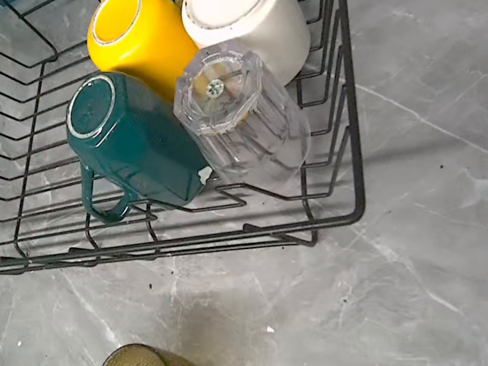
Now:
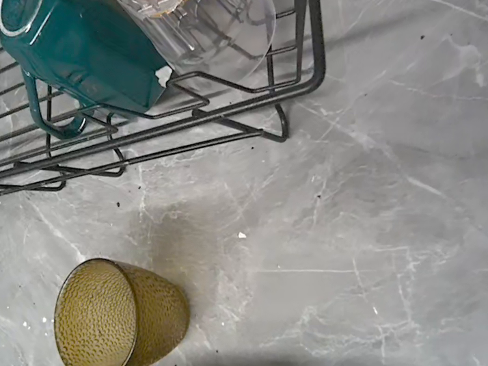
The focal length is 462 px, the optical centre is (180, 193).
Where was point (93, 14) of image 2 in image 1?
[152, 123]
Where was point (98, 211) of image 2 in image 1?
[130, 291]
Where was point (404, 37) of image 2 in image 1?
[426, 165]
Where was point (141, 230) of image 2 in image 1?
[171, 313]
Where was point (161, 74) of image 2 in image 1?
[202, 173]
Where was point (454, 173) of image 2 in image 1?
[471, 294]
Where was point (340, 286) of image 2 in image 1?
out of view
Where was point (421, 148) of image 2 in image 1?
[440, 268]
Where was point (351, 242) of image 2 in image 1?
[375, 348]
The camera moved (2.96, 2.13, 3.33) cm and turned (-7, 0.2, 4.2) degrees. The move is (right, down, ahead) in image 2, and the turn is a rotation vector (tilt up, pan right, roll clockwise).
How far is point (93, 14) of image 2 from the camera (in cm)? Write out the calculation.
Match in image 1: (152, 123)
Lens distortion: small, but non-square pixels can throw off triangulation
Depth by eye ~ 29.6 cm
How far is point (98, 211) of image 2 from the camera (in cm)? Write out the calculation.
Match in image 1: (130, 291)
Lens distortion: small, but non-square pixels can throw off triangulation
Depth by eye ~ 41.6 cm
